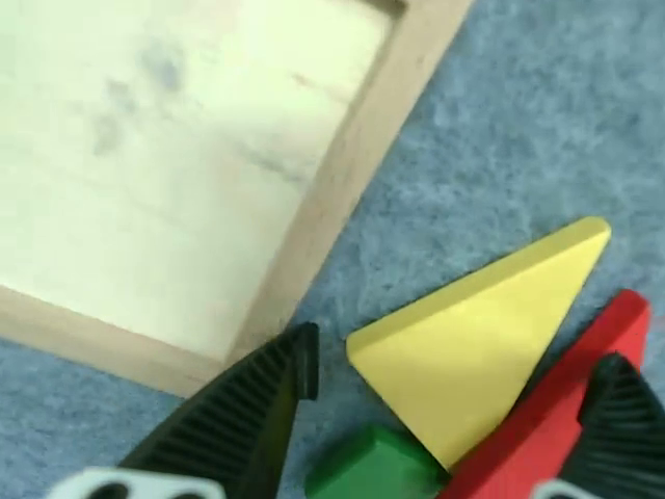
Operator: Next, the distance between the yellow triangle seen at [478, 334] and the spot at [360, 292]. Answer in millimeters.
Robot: about 31 mm
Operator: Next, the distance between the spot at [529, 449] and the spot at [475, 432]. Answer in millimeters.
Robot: about 15 mm
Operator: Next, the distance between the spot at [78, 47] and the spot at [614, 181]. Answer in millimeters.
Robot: about 113 mm
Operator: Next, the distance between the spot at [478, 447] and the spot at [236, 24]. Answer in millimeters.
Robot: about 122 mm
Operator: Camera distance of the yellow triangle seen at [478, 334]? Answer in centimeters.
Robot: about 11.4 cm
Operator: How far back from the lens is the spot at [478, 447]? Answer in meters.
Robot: about 0.132 m
